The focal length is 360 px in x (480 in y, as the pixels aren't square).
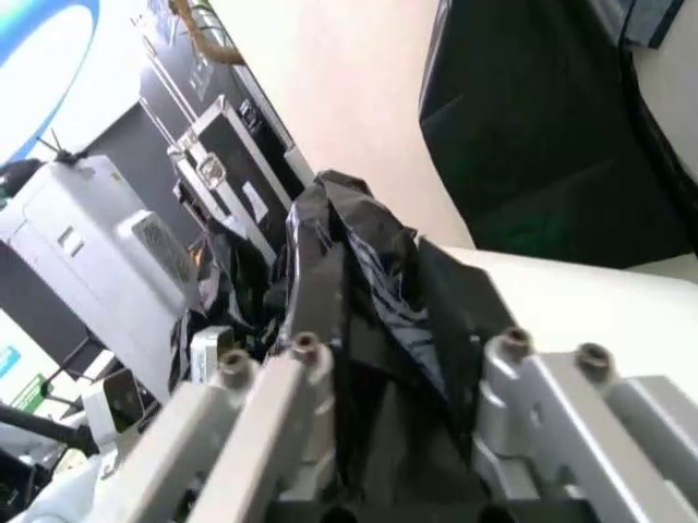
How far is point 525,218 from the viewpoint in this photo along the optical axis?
17.65 inches

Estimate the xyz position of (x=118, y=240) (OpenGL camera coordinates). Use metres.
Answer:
(-1.022, 0.075, -1.591)

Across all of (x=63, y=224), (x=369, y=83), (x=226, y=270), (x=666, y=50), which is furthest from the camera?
(x=63, y=224)

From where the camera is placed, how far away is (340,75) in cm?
62.4

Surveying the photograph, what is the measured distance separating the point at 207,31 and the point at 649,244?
1336 millimetres

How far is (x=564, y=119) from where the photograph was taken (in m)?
0.373

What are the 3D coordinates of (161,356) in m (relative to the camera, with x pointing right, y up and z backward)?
(-0.843, -0.326, -1.628)

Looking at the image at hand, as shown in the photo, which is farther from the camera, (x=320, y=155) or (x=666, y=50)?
(x=320, y=155)

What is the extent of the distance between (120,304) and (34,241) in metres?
0.392

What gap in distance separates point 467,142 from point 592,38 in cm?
14.2

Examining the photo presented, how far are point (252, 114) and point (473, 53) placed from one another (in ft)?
4.345

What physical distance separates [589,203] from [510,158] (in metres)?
0.095

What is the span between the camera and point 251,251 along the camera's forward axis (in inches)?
43.46

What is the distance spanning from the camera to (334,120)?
0.710 meters

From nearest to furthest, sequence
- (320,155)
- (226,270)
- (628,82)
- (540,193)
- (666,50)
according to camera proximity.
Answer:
(628,82) < (666,50) < (540,193) < (320,155) < (226,270)

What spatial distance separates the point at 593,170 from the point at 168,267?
5.785 feet

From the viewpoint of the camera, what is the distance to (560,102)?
0.368 meters

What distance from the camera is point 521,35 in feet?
1.167

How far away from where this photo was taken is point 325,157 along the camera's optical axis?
0.808 meters

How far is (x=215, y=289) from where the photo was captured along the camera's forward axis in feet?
3.559

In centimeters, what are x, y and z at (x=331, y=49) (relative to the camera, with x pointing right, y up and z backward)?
(-2.4, 27.2, -60.4)
